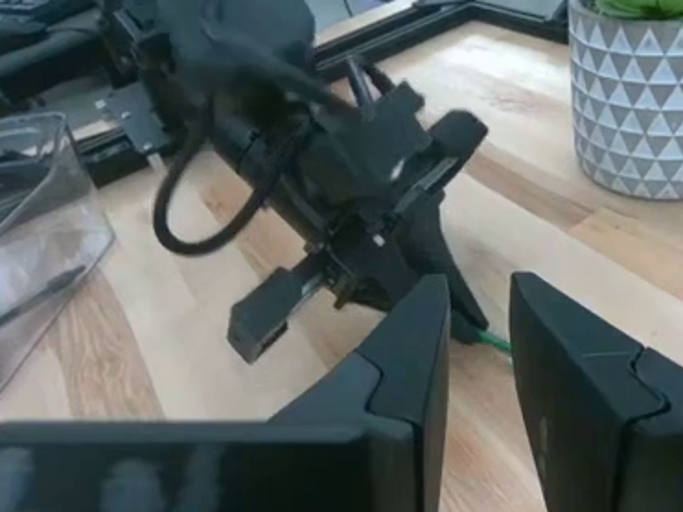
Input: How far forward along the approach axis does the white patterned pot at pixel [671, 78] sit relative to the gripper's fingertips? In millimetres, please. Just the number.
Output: 258
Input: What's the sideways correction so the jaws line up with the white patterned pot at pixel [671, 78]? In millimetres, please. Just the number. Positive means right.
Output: 136
